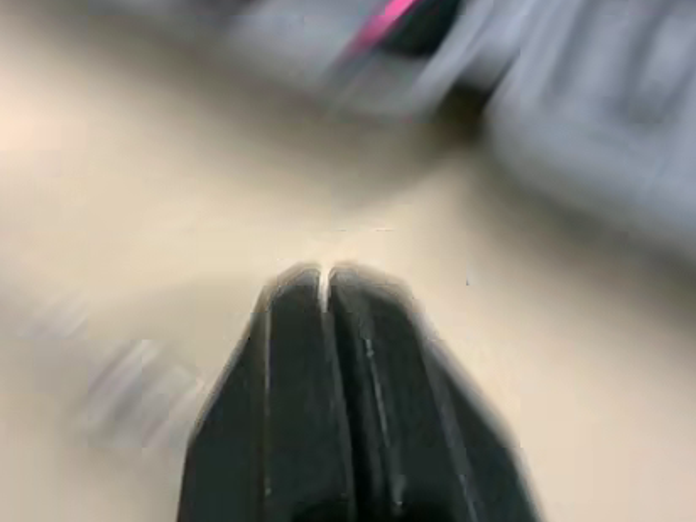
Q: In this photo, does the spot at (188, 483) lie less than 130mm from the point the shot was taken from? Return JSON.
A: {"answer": true}
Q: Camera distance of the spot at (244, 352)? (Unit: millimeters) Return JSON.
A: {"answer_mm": 73}
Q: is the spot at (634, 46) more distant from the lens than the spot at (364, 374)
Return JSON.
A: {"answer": true}
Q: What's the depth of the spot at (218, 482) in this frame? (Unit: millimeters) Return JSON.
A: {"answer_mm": 58}
